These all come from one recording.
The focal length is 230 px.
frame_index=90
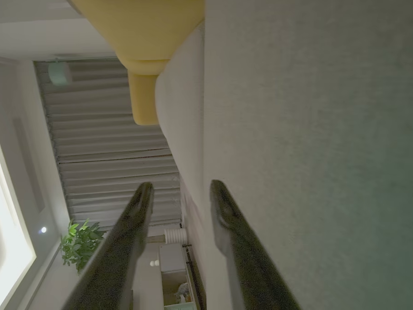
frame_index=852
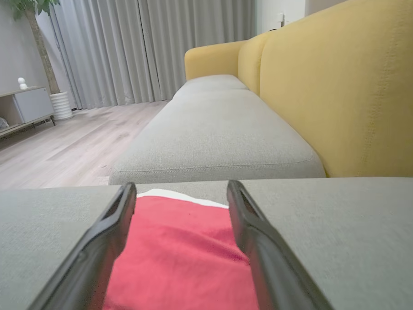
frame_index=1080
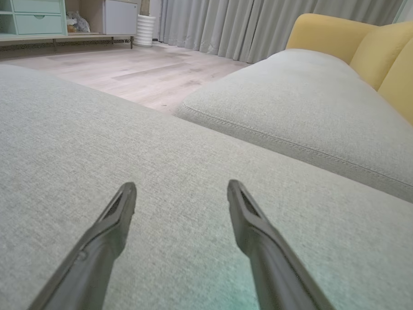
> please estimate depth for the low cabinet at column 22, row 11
1.56 m
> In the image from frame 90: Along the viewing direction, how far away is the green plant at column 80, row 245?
2.93 m
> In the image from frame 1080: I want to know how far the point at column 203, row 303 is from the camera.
0.10 m
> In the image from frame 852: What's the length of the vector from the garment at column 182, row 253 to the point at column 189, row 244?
0.01 m
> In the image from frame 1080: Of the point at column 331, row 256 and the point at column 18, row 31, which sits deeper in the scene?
the point at column 18, row 31
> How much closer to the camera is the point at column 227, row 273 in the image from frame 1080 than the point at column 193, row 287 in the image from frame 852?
0.05 m
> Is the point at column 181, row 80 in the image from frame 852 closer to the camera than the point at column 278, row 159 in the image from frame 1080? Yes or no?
no
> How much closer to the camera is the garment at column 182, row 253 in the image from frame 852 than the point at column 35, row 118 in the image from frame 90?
3.00 m
